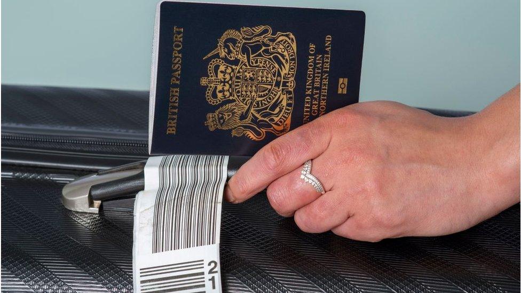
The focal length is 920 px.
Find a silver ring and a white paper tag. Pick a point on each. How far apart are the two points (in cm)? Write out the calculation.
Silver ring: at (311, 177), depth ≈ 53.7 cm
White paper tag: at (179, 224), depth ≈ 51.1 cm
Gap in the image plane ≈ 7.9 cm
Depth gap = 53.7 - 51.1 = 2.6 cm
Straight-line distance = √(gap in the image plane² + depth gap²) = √(7.9² + 2.6²) = 8.3 cm
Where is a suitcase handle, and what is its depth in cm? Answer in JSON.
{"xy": [116, 184], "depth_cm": 54.6}
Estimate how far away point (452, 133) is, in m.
0.538
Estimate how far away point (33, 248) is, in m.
0.516
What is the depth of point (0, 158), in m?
0.597
